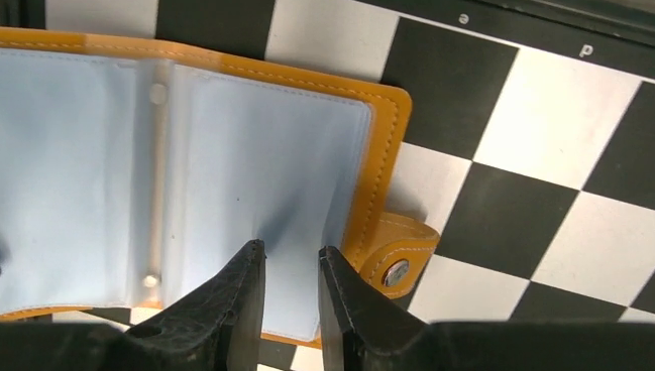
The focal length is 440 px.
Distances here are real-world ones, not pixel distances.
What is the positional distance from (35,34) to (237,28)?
5.6 centimetres

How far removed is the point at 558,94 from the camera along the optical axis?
13.3cm

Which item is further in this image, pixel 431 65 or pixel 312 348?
pixel 312 348

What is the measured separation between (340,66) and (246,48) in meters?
0.029

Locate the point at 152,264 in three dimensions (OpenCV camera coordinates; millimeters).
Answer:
(-63, 28, 151)

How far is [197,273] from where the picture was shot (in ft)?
0.503

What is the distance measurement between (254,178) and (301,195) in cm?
1.6

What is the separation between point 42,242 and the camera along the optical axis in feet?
0.450

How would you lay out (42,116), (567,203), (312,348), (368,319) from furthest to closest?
(312,348) → (567,203) → (42,116) → (368,319)

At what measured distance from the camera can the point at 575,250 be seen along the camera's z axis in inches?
5.92

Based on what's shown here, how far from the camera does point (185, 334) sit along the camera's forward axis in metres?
0.072

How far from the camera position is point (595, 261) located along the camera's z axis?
151 mm

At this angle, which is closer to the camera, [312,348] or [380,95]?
[380,95]

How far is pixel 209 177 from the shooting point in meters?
0.140

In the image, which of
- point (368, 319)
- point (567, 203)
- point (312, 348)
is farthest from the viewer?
point (312, 348)

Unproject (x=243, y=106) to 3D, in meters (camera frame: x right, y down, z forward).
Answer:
(-0.025, -0.024, 0.131)

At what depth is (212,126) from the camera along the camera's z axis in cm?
13.4

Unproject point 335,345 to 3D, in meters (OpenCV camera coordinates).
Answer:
(0.002, 0.036, 0.096)

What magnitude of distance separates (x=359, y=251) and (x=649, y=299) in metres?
0.102

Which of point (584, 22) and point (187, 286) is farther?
point (187, 286)

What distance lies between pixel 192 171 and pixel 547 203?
0.379 feet

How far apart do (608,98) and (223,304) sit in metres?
0.123

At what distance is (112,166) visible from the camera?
0.133 meters
